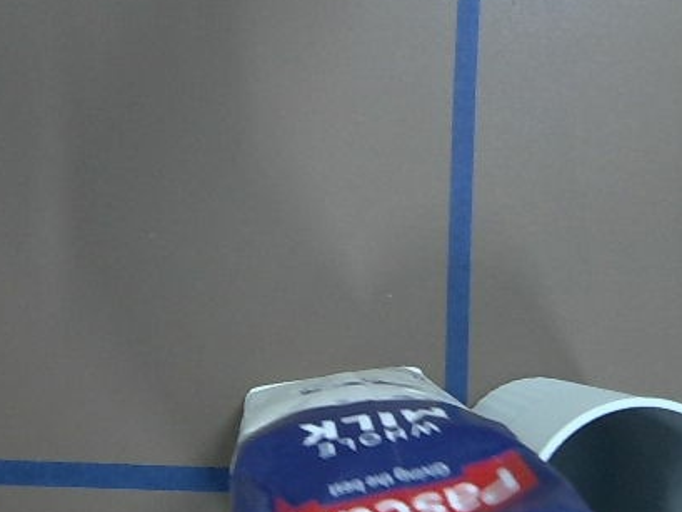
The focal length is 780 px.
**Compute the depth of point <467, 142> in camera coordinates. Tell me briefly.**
It's about 13.3 inches away.

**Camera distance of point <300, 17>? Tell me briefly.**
Point <300, 17> sits about 13.1 inches away.

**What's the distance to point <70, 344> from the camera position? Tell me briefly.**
12.5 inches or so.

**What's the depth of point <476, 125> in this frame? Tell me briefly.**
13.3 inches.

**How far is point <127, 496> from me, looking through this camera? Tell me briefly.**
Around 12.5 inches.

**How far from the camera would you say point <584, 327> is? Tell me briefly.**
It's 13.3 inches away.

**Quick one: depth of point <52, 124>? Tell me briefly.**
Roughly 12.6 inches from the viewpoint.

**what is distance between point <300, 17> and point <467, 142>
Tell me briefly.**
About 3.5 inches.

